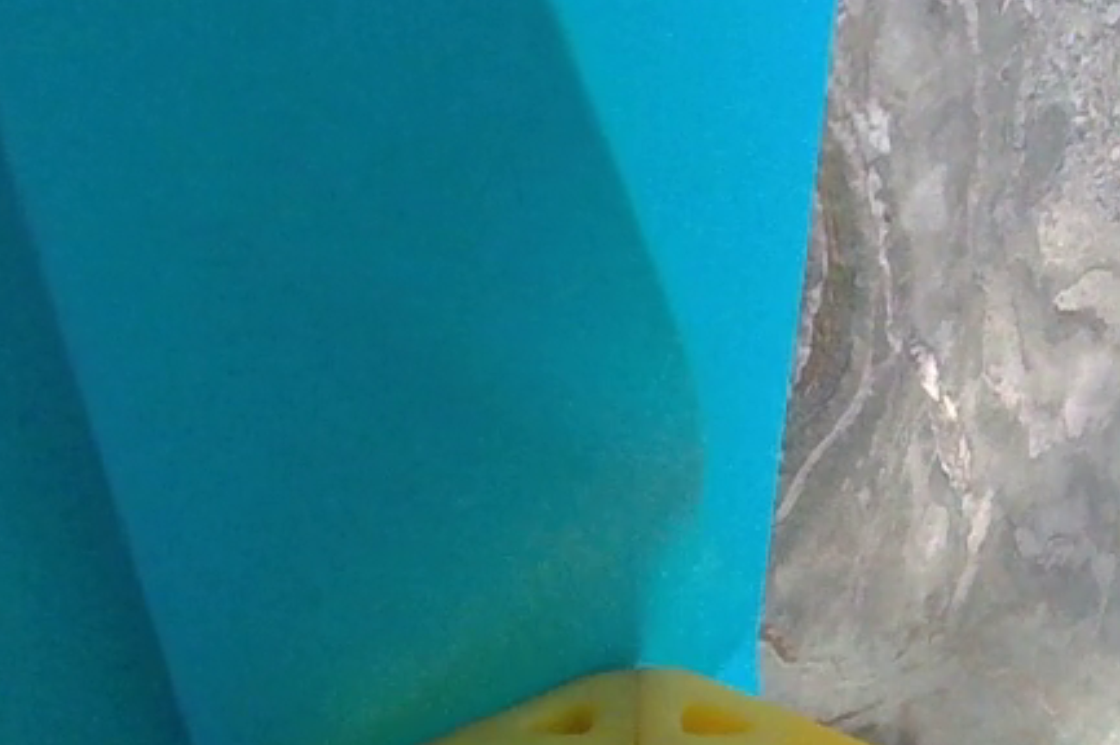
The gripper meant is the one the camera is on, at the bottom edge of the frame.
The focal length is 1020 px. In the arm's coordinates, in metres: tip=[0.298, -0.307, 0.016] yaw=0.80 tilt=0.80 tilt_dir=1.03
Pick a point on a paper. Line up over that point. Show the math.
Paper: at (293, 231)
Going straight down, the gripper lands at: (626, 727)
Gap right in the image ≈ -0.028 m
Gap up in the image ≈ 0.049 m
Image right, in the arm's axes = (cos(yaw), sin(yaw)) = (cos(0.80), sin(0.80)) = (0.697, 0.717)
Image up, in the arm's axes = (-sin(yaw), cos(yaw)) = (-0.717, 0.697)
Move = gap right * image right + gap up * image up = -0.028 * (0.697, 0.717) + 0.049 * (-0.717, 0.697) = (-0.055, 0.014) m
Target = tip + move = (0.298, -0.307) + (-0.055, 0.014) = (0.243, -0.293) m
Distance to move = sqrt((-0.055)^2 + 0.014^2) = 0.057 m
Already lined up (within 0.02 m)? 0.057 >= 0.02, so no
